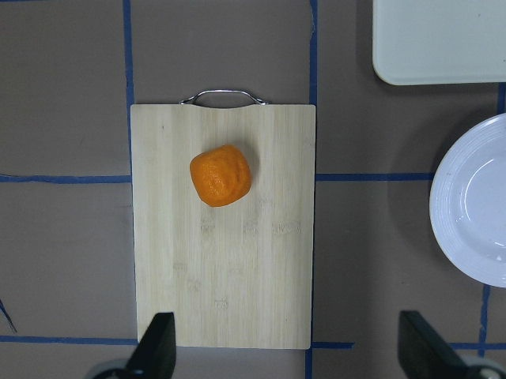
Input: If this photo were mirrored left to right, would the round plate at column 468, row 191 end up on the left half?
Output: yes
Input: In the camera's view, which direction should the gripper travel to reach the metal handle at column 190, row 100, right or left?
Output: left
Input: If the arm jogs its gripper a bit to the left in the camera image, does that move it away from or toward the metal handle?
Output: toward
